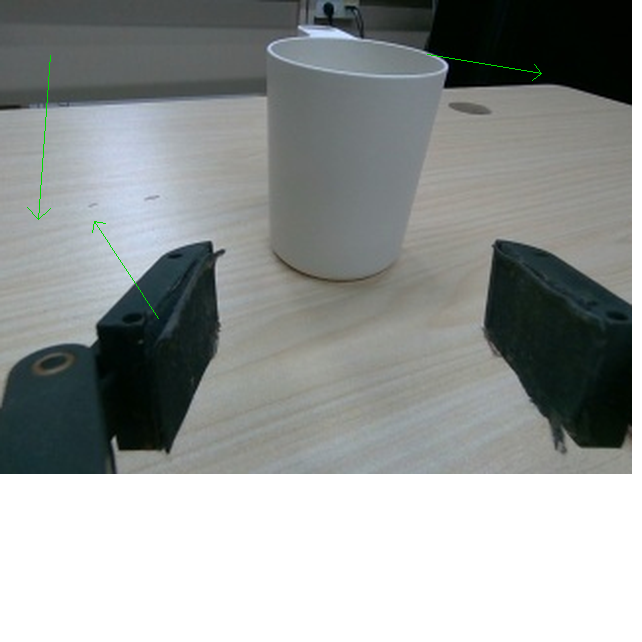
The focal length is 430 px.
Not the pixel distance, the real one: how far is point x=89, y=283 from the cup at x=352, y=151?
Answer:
13.2 cm
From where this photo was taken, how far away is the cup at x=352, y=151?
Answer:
16.5 cm
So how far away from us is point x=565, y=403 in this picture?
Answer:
7.5 cm
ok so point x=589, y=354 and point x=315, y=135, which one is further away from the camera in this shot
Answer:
point x=315, y=135
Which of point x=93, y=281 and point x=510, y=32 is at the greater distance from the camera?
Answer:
point x=510, y=32
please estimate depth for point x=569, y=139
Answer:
41.9 cm
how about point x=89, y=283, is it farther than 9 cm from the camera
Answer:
yes
